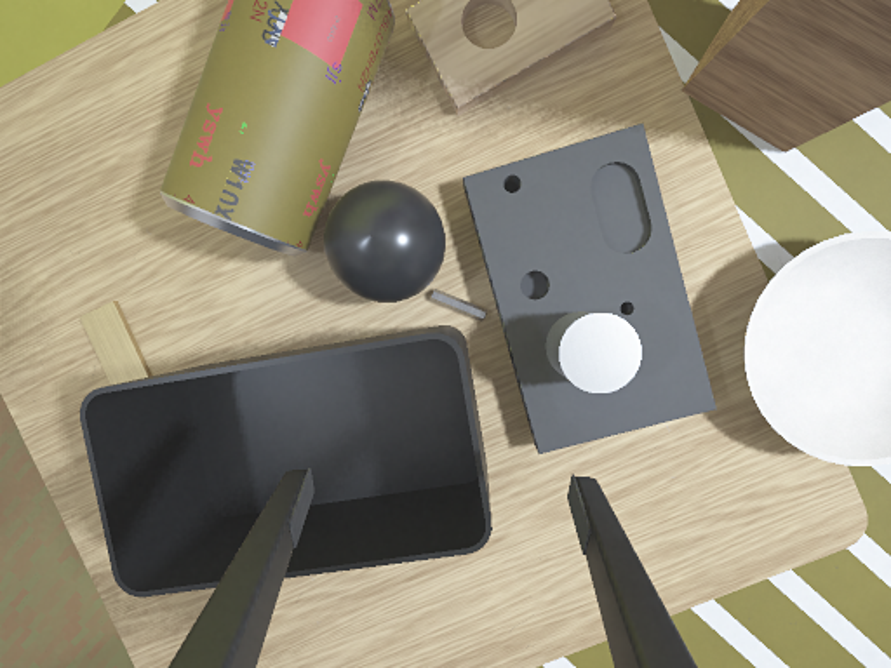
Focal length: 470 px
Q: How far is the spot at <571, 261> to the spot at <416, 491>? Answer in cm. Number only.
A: 14.5
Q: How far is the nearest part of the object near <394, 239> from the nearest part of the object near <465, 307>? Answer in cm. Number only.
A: 1.0
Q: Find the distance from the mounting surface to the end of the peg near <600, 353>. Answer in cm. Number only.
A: 3.5
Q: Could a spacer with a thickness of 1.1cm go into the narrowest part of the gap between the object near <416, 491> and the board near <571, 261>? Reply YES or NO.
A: YES
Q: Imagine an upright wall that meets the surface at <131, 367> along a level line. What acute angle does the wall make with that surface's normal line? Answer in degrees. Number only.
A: 1
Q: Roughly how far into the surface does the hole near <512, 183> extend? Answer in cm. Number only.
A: 1.3
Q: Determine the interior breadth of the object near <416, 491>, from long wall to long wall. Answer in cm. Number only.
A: 8.4
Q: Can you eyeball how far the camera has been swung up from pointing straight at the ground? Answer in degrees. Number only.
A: 5
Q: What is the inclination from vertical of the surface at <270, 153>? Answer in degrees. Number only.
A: 58
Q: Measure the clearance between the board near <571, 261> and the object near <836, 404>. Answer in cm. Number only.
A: 1.5
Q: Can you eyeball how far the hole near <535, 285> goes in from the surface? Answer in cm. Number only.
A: 0.9
